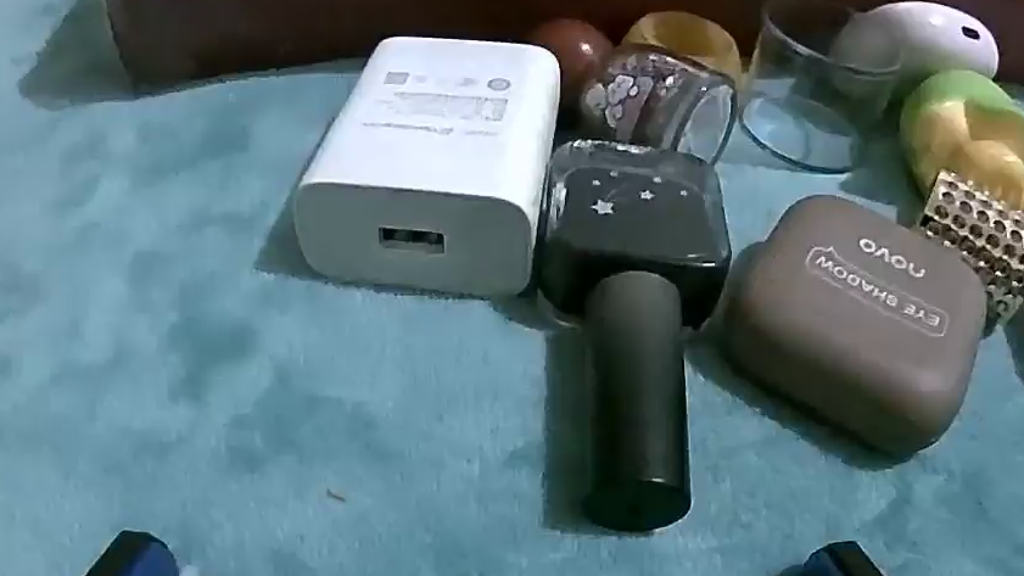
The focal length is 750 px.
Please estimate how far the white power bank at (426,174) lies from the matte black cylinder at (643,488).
6.6 centimeters.
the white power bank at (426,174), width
4.3 centimeters.
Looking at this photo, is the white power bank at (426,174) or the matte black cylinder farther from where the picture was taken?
The white power bank.
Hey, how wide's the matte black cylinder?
1.5 centimeters.
